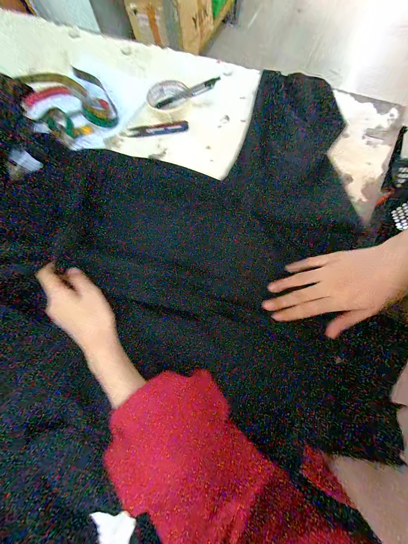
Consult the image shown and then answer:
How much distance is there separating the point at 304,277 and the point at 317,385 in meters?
0.140

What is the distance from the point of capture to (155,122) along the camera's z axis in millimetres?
421

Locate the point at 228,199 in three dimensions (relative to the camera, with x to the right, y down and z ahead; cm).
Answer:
(4.4, -12.7, 39.2)

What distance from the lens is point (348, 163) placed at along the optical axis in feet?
1.228

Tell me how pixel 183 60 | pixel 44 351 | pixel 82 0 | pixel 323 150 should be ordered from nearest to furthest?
pixel 44 351
pixel 323 150
pixel 183 60
pixel 82 0

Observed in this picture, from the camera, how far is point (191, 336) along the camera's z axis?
332 mm

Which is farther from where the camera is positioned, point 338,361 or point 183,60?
point 183,60

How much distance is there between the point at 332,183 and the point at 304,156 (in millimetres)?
65

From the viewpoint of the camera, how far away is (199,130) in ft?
1.368

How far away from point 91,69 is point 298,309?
69.2 centimetres

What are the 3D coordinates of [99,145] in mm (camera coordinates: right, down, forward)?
(-200, -242, 427)

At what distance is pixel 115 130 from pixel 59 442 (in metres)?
0.501

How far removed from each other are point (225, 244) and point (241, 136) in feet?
0.671

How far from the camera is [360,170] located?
0.372 m

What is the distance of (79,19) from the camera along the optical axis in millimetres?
640

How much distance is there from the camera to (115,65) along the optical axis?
51.4cm

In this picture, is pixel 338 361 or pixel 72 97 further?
pixel 72 97

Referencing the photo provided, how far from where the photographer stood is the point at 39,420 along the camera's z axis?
0.279m

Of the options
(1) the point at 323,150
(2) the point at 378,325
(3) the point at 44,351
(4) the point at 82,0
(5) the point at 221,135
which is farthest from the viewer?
(4) the point at 82,0

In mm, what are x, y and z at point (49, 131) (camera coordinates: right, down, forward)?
(-298, -271, 429)

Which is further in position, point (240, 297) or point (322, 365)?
point (240, 297)

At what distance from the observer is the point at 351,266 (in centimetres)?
26.8

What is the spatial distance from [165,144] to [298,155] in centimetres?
23.6
